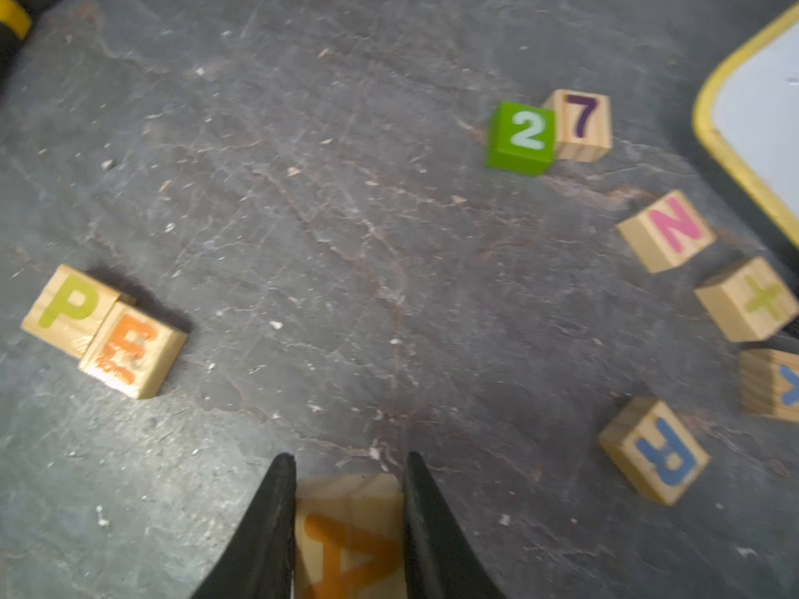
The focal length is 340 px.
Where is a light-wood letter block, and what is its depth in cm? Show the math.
Location: (645, 440)
Opposite edges: (625, 475), (683, 426)
Apparent size = √((683 − 625)² + (475 − 426)²) = 76 px
Real size ≈ 3.2 cm
Depth = focal length × real size / apparent size = 340 × 3.2 / 76 = 14.3 cm
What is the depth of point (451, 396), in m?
0.161
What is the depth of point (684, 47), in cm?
20.9
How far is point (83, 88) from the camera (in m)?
0.181
